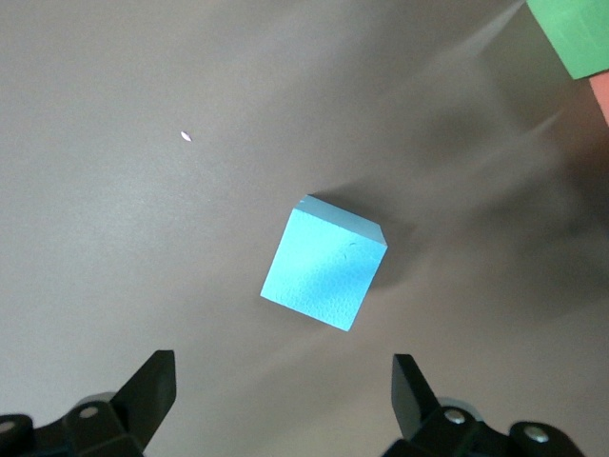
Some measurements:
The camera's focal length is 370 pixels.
If the light blue block at (330, 251) stays put and the green block at (574, 24) is nudged so they separate, which way is the green block at (574, 24) nudged, left or right, as the camera sees it?
(1) right
(2) left

1

If something is placed just left of the green block at (574, 24) in the picture, is it on the side of the green block at (574, 24) that faces the light blue block at (330, 251)?
(1) no
(2) yes

2

